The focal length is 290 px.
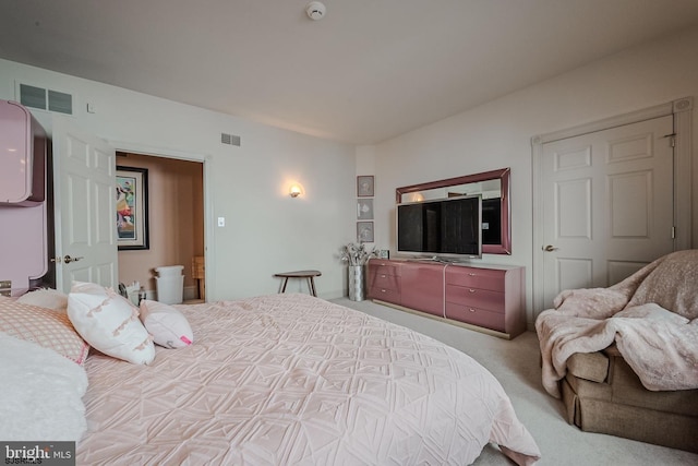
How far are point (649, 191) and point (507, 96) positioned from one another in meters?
1.68

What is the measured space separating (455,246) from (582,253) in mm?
1266

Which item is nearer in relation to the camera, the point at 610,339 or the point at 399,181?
the point at 610,339

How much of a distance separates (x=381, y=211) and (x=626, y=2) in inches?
137

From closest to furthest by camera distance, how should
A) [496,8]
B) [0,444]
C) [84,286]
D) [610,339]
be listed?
[0,444] → [84,286] → [610,339] → [496,8]

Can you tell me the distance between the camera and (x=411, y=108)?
3625 mm

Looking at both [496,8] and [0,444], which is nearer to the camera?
[0,444]

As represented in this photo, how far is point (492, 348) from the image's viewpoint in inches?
107

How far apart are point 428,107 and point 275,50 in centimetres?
200

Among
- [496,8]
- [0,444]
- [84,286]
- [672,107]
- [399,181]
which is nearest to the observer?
[0,444]

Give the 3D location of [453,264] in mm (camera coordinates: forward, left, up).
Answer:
(3486, -1268, -385)

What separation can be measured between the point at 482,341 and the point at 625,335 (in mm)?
1526

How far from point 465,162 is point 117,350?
12.7ft

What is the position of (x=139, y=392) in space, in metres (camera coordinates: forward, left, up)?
(0.96, 0.70, -0.53)

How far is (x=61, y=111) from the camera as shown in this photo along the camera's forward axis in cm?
272

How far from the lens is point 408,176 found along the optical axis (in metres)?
4.50

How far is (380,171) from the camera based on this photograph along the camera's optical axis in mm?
4969

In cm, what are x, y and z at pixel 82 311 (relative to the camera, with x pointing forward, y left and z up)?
(110, 103, -30)

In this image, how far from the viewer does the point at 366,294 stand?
4.71 m

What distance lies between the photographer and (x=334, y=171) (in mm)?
4762

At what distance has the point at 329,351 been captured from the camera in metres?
1.28

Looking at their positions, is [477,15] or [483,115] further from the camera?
[483,115]

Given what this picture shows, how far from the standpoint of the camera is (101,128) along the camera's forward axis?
292 cm
